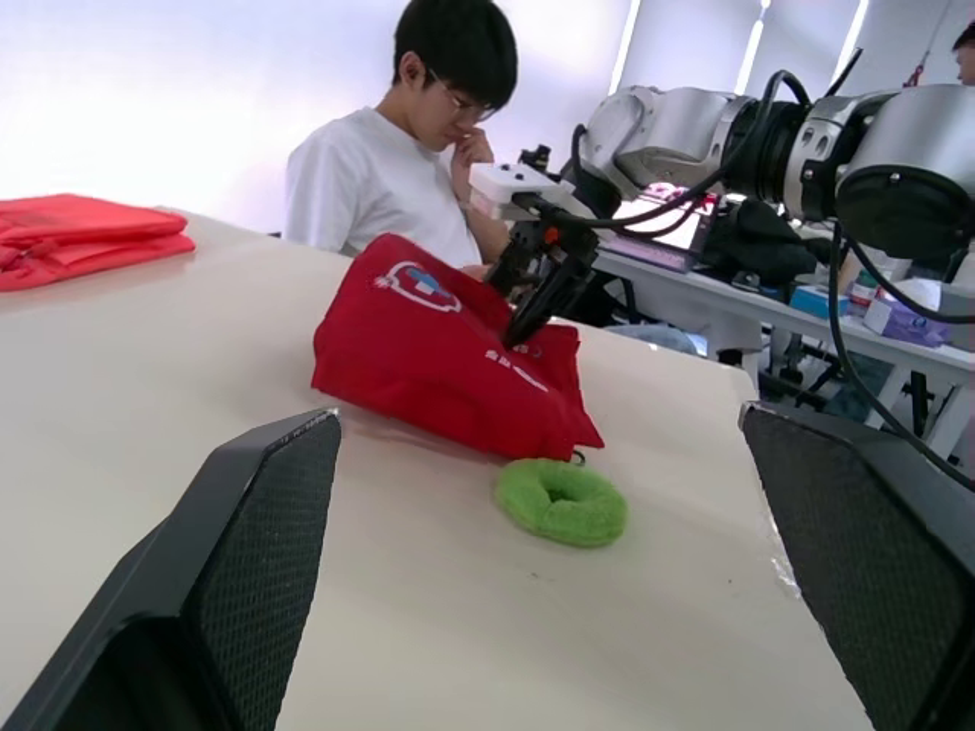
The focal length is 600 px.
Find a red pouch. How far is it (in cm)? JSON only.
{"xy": [407, 338], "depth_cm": 37.1}
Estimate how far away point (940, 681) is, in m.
0.061
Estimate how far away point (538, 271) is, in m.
0.417
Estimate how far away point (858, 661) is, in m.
0.073
